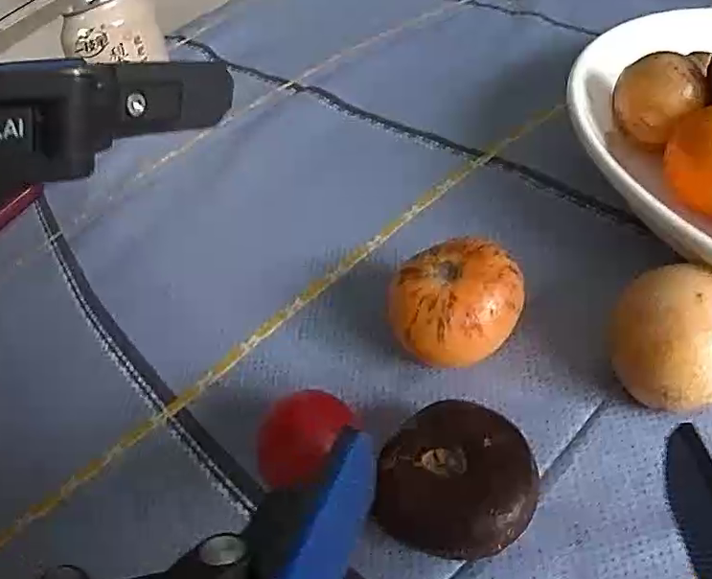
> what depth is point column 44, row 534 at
168 mm
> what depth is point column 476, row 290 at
164 mm
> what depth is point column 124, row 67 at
133 mm
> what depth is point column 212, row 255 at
250 mm
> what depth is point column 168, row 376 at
207 mm
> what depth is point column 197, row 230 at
265 mm
